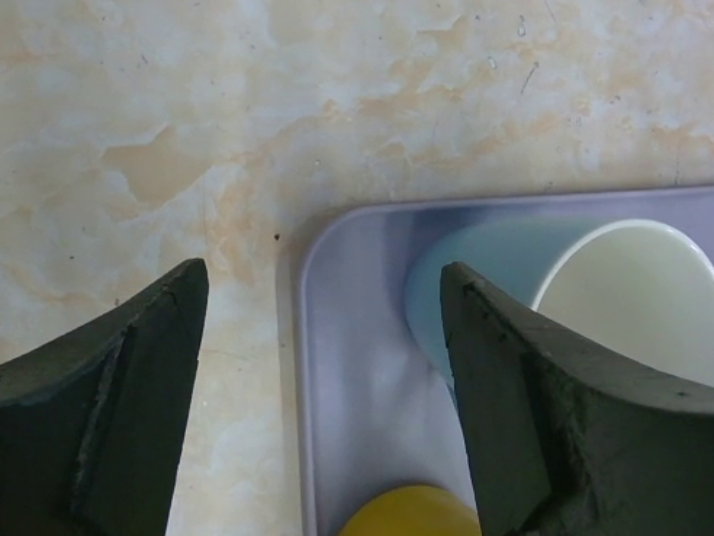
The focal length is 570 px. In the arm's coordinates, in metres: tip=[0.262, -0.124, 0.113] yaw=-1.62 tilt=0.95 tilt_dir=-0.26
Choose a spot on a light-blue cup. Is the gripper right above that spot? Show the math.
Light-blue cup: at (630, 283)
Going straight down, the gripper lands at: (262, 259)
Gap right in the image ~ 0.120 m
Gap up in the image ~ -0.007 m
Image right, in the arm's axes = (cos(yaw), sin(yaw)) = (cos(-1.62), sin(-1.62)) = (-0.049, -0.999)
Image up, in the arm's axes = (-sin(yaw), cos(yaw)) = (0.999, -0.049)
Move = gap right * image right + gap up * image up = 0.120 * (-0.049, -0.999) + (-0.007) * (0.999, -0.049) = (-0.013, -0.120) m
New position = tip + move = (0.262, -0.124) + (-0.013, -0.120) = (0.249, -0.244) m
Length of the move = sqrt((-0.013)**2 + (-0.120)**2) = 0.121 m
Lined up (within 0.02 m)? 0.121 >= 0.02, so no
